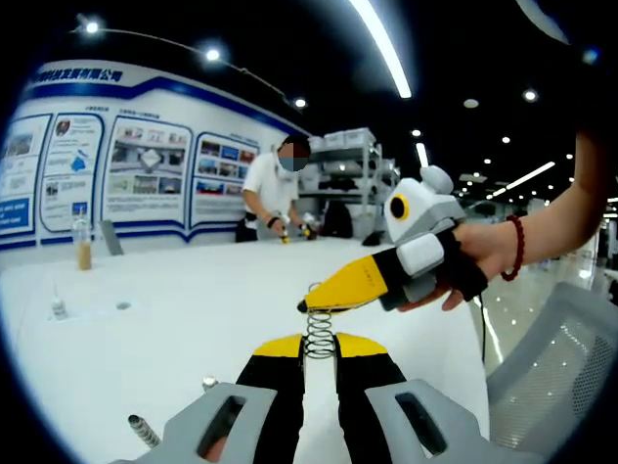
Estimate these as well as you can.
In camera coordinates, the spot at <225, 122> has a depth of 7.1 feet.
The distance between the camera and the spot at <319, 204> comes out to 11.1 feet.
The camera depth at the spot at <251, 217> is 5.1 feet.
Checking the spot at <252, 128> against the spot at <466, 362>, the one with less depth is the spot at <466, 362>.
